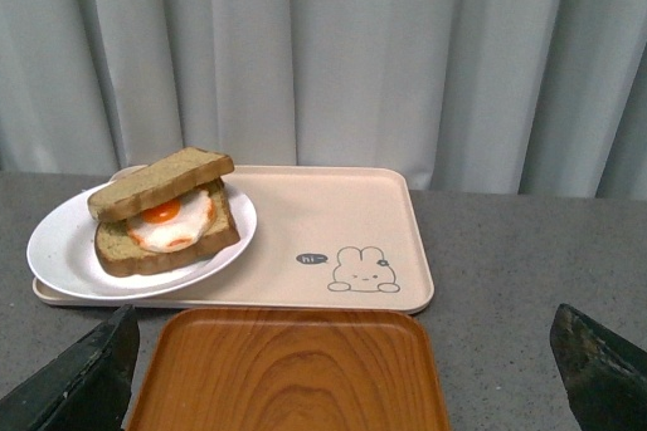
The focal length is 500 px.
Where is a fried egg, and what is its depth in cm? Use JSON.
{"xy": [174, 224], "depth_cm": 49.7}
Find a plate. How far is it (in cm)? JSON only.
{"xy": [62, 260], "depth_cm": 49.1}
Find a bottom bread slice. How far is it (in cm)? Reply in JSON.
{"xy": [121, 255], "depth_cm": 47.5}
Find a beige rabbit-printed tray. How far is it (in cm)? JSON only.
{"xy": [336, 243], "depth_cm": 54.0}
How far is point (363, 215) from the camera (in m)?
0.584
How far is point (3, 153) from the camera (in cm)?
70.4
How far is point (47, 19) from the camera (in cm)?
57.3
